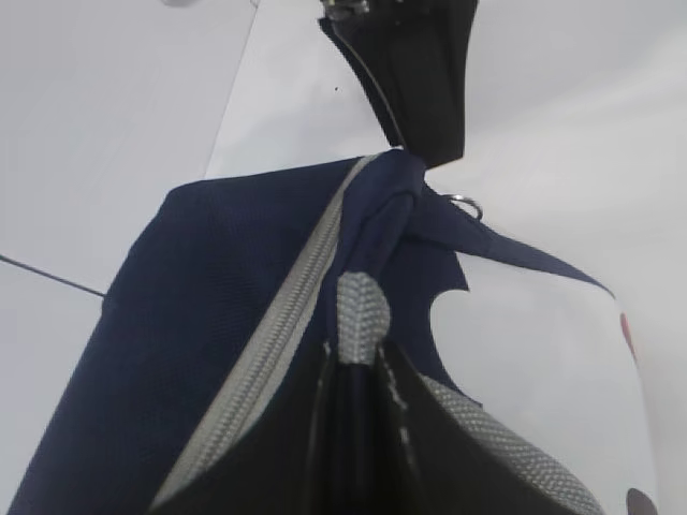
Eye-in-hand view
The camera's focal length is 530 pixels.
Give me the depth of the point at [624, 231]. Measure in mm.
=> 267mm.
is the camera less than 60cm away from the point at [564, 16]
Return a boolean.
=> True
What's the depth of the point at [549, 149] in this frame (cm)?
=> 31.4cm.
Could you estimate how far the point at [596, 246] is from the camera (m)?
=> 0.271m.
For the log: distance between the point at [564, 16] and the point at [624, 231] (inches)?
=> 6.6in.
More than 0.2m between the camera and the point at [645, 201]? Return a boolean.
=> True
